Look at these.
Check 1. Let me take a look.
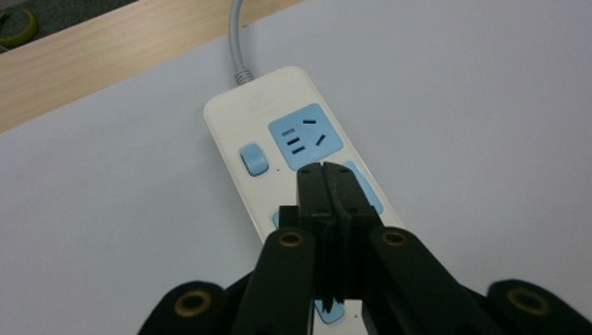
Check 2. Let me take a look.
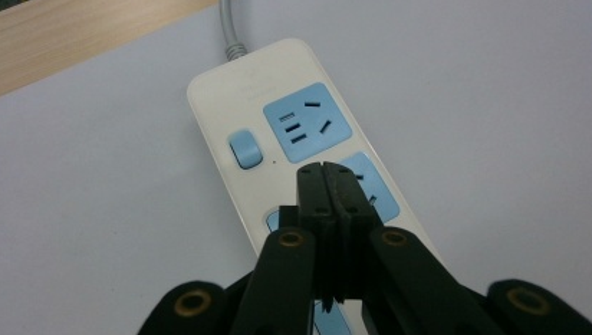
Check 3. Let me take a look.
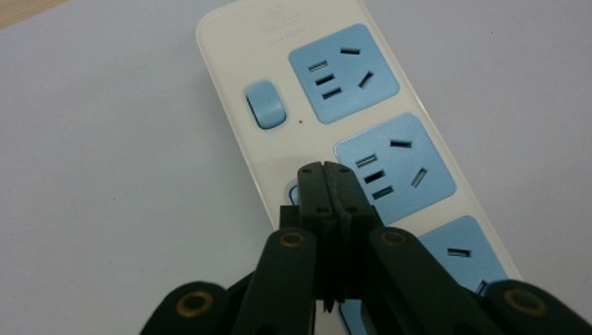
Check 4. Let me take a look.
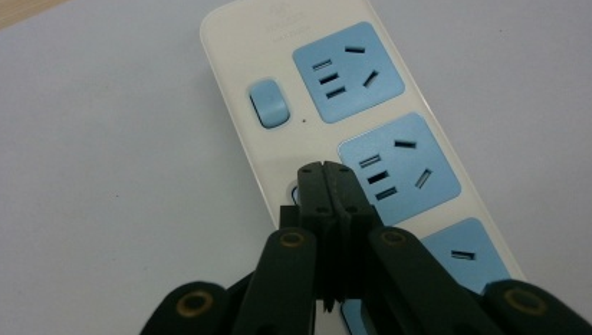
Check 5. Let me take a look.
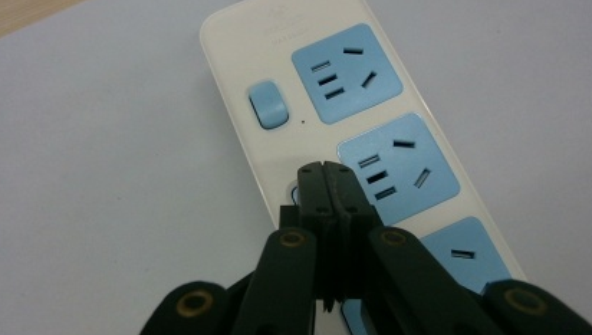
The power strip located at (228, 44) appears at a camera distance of 0.128 m.
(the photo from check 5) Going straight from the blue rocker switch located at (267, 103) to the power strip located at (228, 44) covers 0.033 m.
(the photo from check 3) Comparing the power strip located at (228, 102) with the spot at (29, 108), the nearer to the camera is the power strip located at (228, 102).
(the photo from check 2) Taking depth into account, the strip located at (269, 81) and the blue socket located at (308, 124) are 0.032 m apart.
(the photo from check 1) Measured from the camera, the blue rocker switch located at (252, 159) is 0.175 m away.
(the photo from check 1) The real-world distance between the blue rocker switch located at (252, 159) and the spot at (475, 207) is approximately 0.146 m.
